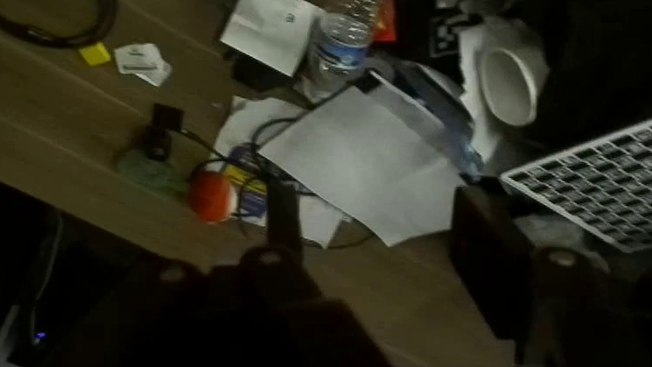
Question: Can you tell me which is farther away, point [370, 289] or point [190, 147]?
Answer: Point [370, 289]

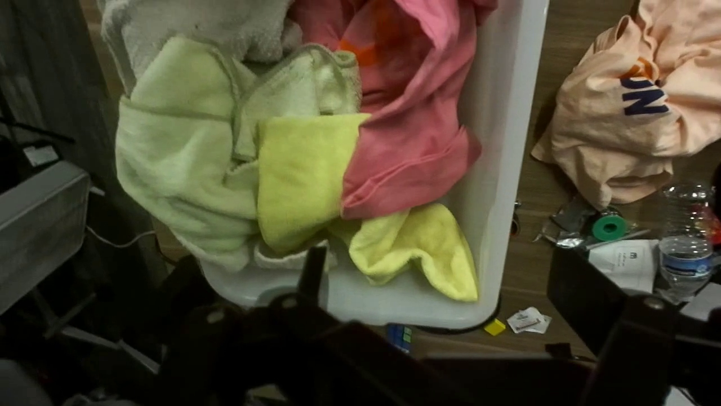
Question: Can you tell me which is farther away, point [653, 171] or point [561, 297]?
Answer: Point [653, 171]

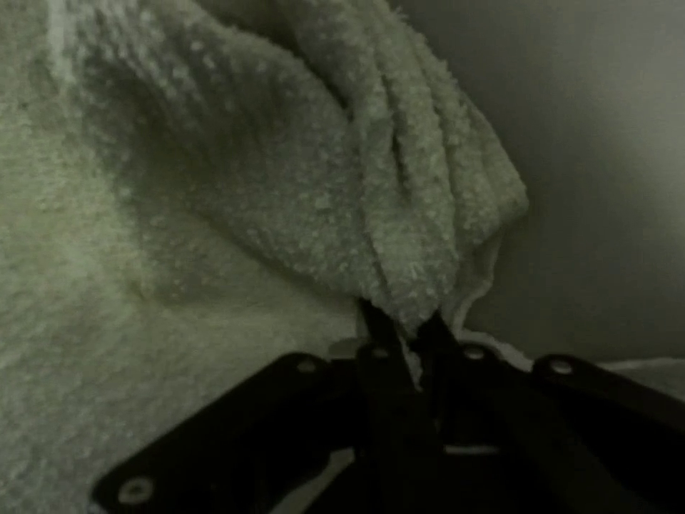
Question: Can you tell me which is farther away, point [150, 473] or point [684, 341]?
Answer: Point [684, 341]

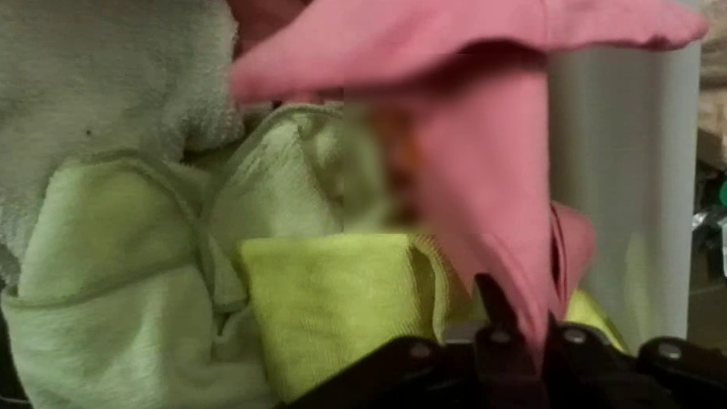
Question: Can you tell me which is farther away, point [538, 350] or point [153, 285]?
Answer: Point [153, 285]

